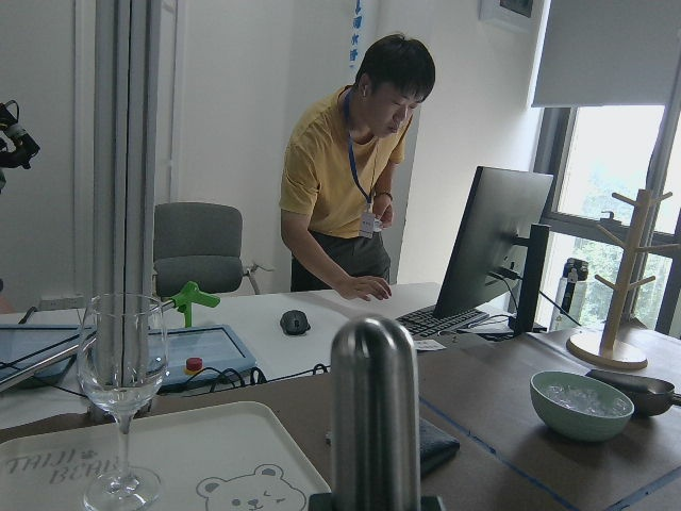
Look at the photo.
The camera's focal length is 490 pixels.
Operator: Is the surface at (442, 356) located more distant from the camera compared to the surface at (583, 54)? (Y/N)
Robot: N
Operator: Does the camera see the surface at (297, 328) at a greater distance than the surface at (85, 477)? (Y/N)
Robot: Y
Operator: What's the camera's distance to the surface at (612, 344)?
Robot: approx. 102 centimeters
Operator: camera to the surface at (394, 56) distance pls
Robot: approx. 122 centimeters
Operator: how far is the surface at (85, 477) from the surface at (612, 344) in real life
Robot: approx. 97 centimeters
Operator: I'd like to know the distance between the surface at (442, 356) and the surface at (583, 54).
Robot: approx. 229 centimeters
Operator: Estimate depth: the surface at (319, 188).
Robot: approx. 149 centimeters
